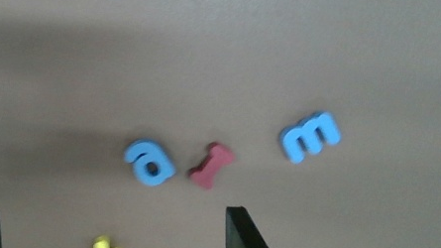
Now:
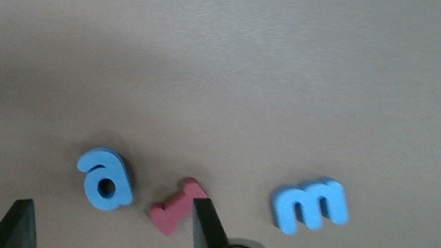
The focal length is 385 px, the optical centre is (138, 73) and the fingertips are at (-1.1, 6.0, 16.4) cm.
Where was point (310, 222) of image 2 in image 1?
[312, 149]
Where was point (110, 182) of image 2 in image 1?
[153, 163]
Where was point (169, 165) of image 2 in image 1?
[195, 136]
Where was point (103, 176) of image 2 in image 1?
[147, 160]
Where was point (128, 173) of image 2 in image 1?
[166, 152]
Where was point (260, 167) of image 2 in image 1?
[264, 118]
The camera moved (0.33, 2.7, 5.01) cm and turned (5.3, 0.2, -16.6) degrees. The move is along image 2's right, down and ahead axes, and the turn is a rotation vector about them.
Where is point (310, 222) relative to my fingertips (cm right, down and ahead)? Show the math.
Same point in image 1: (312, 149)
Lens distortion: small
Without the rotation = (312, 149) rotated by (-5.3, -0.2, 16.6) degrees = (280, 234)
Parallax in x = 280 - 310 = -30 px
Pixels from centre = 280 - 138 = 142 px
Depth = (focal length * move right - pixels from centre * move ahead) / parallax = (385 * 0.33 - 142 * 5.01) / (-30) = (127.05 - 711.42) / (-30) = -584.37 / (-30) = 19.5 cm
Right of the camera = (x - centre x) * depth / focal length = (310 - 138) * 19.5 / 385 = 8.7 cm
Down from the camera = (y - centre y) * depth / focal length = (222 - 73) * 19.5 / 385 = 7.5 cm
From the fingertips = (right, down, depth) - fingertips = (8.7, 7.5, 19.5) - (-1.1, 6.0, 16.4) = (9.8, 1.5, 3.1) cm
Would closing now pinch that exact spot? no
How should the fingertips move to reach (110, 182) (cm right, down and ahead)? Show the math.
Same point in image 1: (153, 163)
Lens distortion: small
Without the rotation = (153, 163) rotated by (-5.3, -0.2, 16.6) degrees = (120, 201)
Parallax in y = 201 - 182 = 19 px
Pixels from centre = 201 - 73 = 128 px
Depth = (focal length * move down - pixels from centre * move ahead) / parallax = (385 * 2.7 - 128 * 5.01) / 19 = (1039.5 - 641.28) / 19 = 398.22 / 19 = 21.0 cm
Right of the camera = (x - centre x) * depth / focal length = (110 - 138) * 21.0 / 385 = -1.5 cm
Down from the camera = (y - centre y) * depth / focal length = (182 - 73) * 21.0 / 385 = 5.9 cm
From the fingertips = (right, down, depth) - fingertips = (-1.5, 5.9, 21.0) - (-1.1, 6.0, 16.4) = (-0.4, -0.1, 4.6) cm
Would closing now pinch that exact spot? no
